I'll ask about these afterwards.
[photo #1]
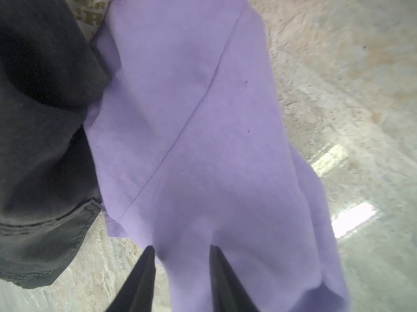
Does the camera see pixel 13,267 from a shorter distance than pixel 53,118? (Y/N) N
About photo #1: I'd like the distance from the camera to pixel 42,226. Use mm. 85 millimetres
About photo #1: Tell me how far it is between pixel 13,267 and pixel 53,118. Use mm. 153 millimetres
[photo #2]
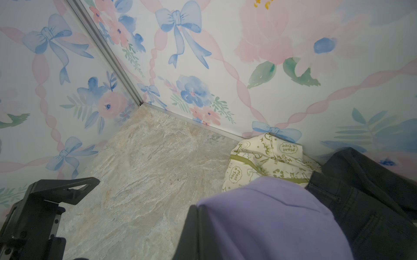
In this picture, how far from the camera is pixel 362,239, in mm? 275 millimetres
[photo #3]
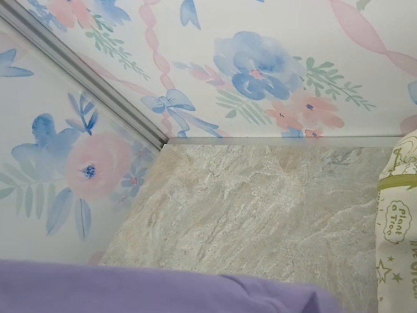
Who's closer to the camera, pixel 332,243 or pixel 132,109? pixel 332,243
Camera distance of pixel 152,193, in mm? 836 millimetres
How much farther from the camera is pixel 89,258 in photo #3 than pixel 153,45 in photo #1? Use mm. 778 millimetres
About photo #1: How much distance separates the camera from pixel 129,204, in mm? 104 millimetres
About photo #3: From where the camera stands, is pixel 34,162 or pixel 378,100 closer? pixel 378,100
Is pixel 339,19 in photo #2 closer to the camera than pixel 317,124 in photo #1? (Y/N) N
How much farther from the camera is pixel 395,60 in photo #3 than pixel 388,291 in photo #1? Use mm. 303 millimetres
